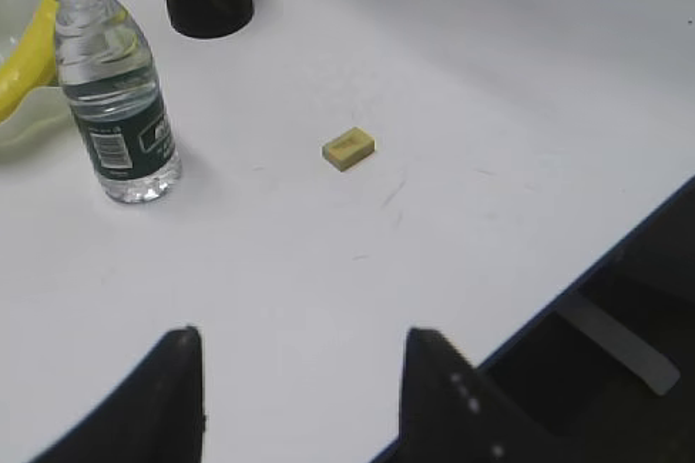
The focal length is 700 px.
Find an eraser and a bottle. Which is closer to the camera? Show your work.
Eraser: at (346, 146), depth: about 49.4 cm
Bottle: at (116, 89), depth: about 41.9 cm
Depths: 41.9 < 49.4
Closer: bottle
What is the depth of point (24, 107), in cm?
50.3
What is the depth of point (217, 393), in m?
0.384
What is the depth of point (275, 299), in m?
0.424
